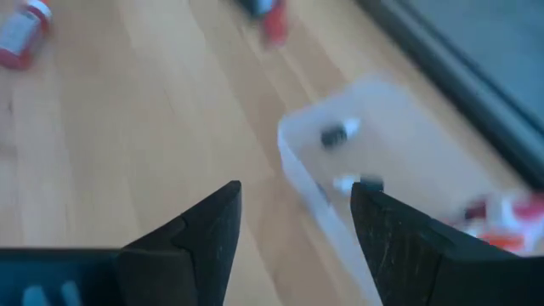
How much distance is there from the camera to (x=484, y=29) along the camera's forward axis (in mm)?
398

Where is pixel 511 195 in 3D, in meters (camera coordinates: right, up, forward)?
(0.256, -0.046, 0.288)

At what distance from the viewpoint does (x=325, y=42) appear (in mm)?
381

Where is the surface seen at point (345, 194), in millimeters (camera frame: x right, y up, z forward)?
(76, -43, 279)

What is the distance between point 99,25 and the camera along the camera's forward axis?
0.379 metres

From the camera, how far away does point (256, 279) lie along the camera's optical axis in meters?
0.240

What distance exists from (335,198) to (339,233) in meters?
0.035

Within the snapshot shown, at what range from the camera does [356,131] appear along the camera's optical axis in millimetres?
312

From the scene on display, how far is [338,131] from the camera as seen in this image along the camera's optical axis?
0.976ft

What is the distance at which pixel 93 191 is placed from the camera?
269 millimetres

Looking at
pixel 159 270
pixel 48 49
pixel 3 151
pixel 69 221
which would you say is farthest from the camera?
pixel 48 49

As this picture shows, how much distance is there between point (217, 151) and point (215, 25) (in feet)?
0.665

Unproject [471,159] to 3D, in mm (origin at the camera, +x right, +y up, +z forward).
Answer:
(227, -8, 306)

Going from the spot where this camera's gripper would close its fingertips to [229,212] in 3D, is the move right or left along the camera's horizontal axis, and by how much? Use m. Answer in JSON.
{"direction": "left", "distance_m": 0.023}

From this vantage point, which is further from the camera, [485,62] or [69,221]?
[485,62]

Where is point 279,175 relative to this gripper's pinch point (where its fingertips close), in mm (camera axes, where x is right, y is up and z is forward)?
(-2, -6, 178)

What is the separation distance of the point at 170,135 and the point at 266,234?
0.151 metres

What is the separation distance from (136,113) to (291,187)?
0.197 meters

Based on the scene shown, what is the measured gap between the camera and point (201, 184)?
0.279m

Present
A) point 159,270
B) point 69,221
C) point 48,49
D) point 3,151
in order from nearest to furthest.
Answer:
point 159,270
point 69,221
point 3,151
point 48,49

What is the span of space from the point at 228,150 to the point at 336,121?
4.85 inches

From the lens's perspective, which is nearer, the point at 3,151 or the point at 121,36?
the point at 3,151

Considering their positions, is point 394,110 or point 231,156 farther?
point 394,110

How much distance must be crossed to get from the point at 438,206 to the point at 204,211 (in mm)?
280

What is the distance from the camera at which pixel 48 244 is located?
0.801ft

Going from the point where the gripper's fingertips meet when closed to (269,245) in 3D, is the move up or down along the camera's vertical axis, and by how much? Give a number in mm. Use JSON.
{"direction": "down", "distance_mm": 68}

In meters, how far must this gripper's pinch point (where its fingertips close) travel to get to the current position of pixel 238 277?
0.165
